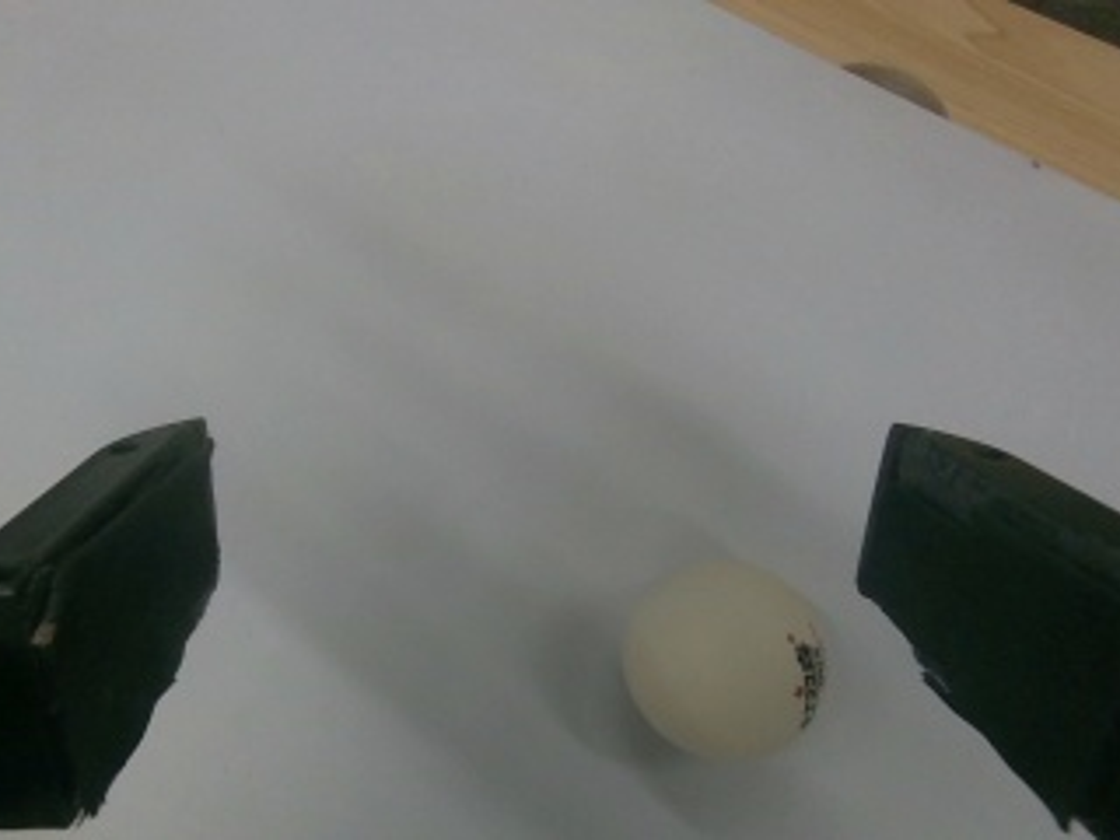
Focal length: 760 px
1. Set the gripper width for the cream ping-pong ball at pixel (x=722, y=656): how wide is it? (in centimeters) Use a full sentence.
To fit around the cream ping-pong ball at pixel (x=722, y=656), the fingers should spread 3.7 centimeters.
